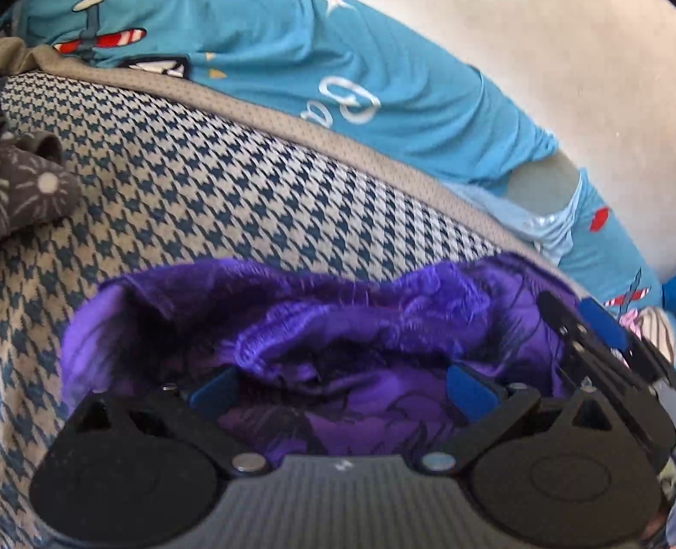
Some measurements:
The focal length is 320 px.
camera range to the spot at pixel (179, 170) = 24.4 cm.
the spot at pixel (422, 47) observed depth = 30.7 cm.
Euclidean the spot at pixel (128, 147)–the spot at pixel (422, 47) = 33.6 cm.
